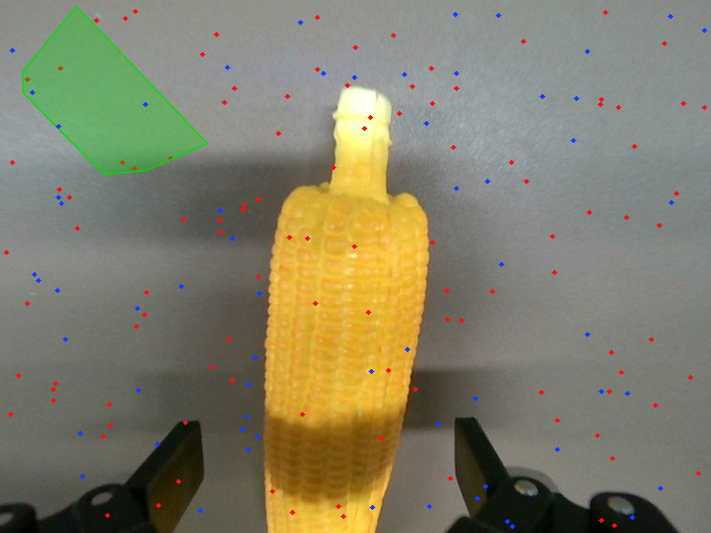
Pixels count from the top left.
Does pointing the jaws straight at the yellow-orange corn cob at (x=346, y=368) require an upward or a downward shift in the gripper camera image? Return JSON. {"answer": "up"}
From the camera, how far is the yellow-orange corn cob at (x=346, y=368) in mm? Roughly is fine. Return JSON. {"answer_mm": 120}
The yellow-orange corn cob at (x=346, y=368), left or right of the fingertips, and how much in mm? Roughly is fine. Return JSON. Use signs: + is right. {"right_mm": 7}
